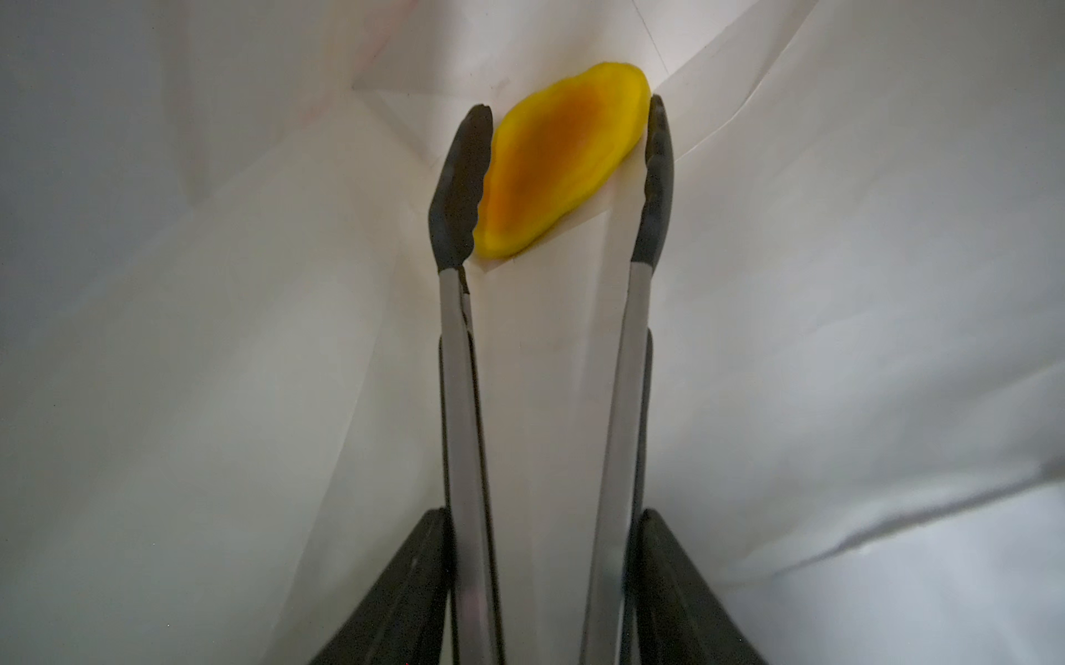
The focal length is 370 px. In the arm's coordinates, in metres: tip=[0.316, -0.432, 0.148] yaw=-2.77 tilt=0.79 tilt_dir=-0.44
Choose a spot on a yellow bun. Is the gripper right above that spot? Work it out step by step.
Yellow bun: pixel (562, 161)
Where the gripper would land: (675, 434)
Error right in the image ~ -0.050 m
Error up in the image ~ 0.145 m
Image right, in the arm's axes = (cos(yaw), sin(yaw)) = (cos(-2.77), sin(-2.77)) = (-0.932, -0.363)
Image up, in the arm's axes = (-sin(yaw), cos(yaw)) = (0.363, -0.932)
Move = error right * image right + error up * image up = -0.050 * (-0.932, -0.363) + 0.145 * (0.363, -0.932) = (0.099, -0.117) m
New position = tip + move = (0.316, -0.432) + (0.099, -0.117) = (0.415, -0.549) m
Distance to move = sqrt(0.099**2 + (-0.117)**2) = 0.153 m
Lined up (within 0.02 m)? 0.153 >= 0.02, so no
